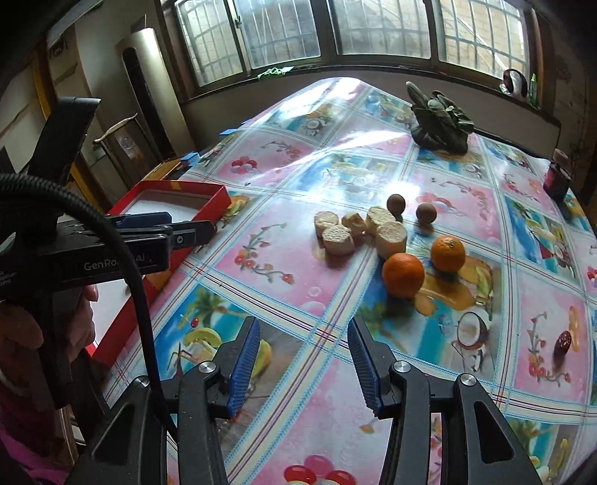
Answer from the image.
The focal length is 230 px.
**Which is closer to where the photo was taken from, pixel (253, 379) or pixel (345, 410)?**
Pixel (345, 410)

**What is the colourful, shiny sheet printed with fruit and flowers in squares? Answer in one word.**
Tablecloth

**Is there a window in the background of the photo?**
Yes, there is a wide window along the back wall.

**Would you say the spot at (440, 123) sits under 0.16 m away from the camera?**
No

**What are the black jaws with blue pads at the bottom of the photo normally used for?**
They are used for gripping and picking up objects.

